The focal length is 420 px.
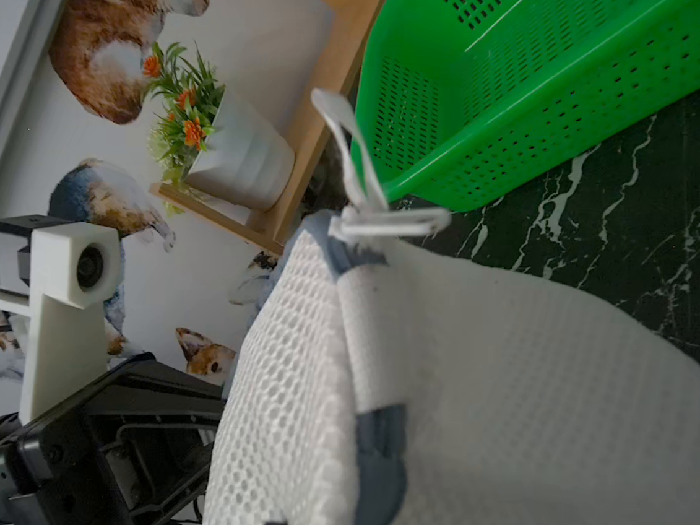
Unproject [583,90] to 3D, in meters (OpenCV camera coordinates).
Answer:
(0.129, -0.088, 0.261)

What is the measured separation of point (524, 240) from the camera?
328mm

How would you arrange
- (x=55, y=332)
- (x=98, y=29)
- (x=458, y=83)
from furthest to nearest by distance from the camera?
1. (x=98, y=29)
2. (x=458, y=83)
3. (x=55, y=332)

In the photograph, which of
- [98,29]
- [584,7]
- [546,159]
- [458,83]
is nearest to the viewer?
[546,159]

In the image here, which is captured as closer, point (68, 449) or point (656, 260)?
point (68, 449)

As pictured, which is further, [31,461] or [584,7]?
[584,7]

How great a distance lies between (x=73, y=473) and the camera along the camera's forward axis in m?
0.17

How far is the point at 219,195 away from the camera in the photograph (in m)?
0.53

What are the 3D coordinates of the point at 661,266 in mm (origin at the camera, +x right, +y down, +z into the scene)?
(170, 4, 250)

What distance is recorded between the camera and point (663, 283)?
24.6cm

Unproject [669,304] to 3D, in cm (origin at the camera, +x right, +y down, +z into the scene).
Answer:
(16.7, 2.3, 23.9)

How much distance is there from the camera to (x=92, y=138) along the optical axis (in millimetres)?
562

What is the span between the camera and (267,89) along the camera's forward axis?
0.66 metres

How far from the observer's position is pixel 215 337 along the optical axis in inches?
27.10

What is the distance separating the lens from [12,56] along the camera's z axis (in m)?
0.49

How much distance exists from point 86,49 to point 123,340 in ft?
1.27

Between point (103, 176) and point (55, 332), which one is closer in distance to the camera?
point (55, 332)

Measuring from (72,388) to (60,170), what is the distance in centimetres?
48.2

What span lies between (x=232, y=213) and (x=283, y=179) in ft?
0.27

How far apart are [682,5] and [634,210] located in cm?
10.1

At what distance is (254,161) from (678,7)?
405 mm

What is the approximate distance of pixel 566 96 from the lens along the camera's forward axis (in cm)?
26.4

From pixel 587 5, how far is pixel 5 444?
1.569 ft
